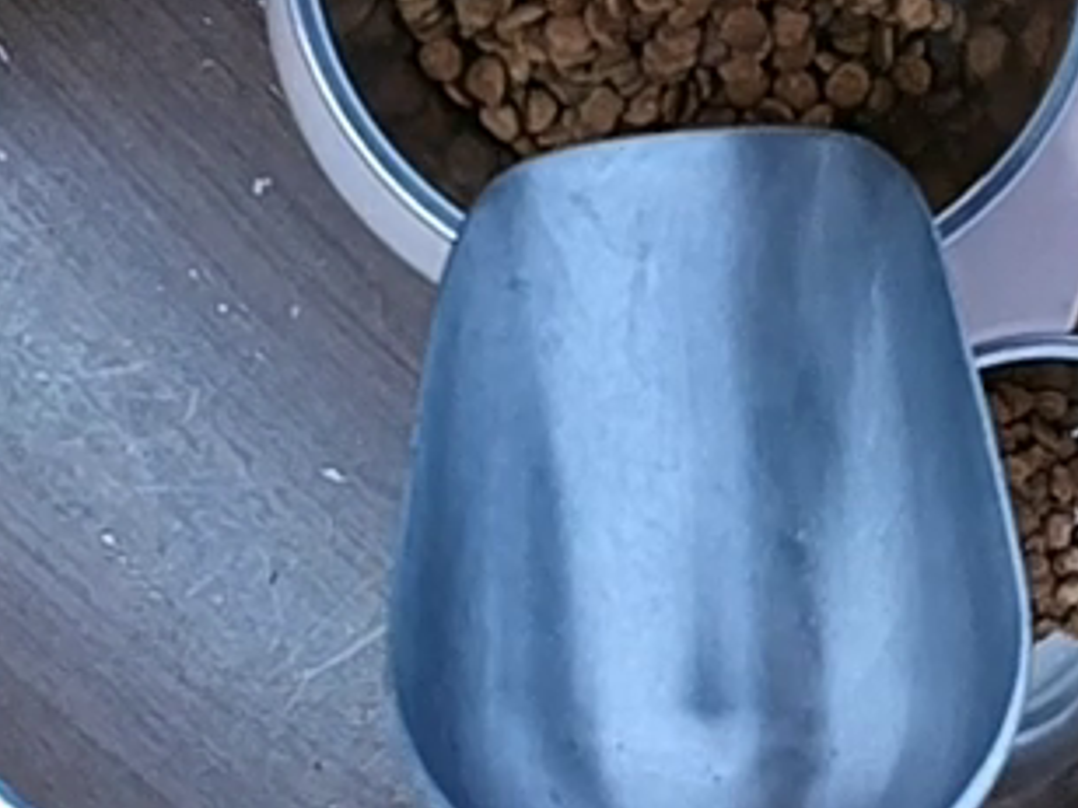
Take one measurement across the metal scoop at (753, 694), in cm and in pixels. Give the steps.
Actual span ≈ 5.6 cm
Endpoints: (421, 764), (1027, 637)
Span in the image = √((1027 − 421)² + (764 − 637)²) = 619 px
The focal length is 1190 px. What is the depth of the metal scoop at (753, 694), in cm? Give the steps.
Distance = focal length × actual span ÷ span in the image = 1190 × 5.6 ÷ 619 = 10.8 cm
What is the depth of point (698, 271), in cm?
13.8
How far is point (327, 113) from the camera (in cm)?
18.5
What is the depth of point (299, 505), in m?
0.251
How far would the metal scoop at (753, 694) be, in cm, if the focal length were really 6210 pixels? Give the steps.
Distance = focal length × actual span ÷ span in the image = 6210 × 5.6 ÷ 619 = 56.2 cm
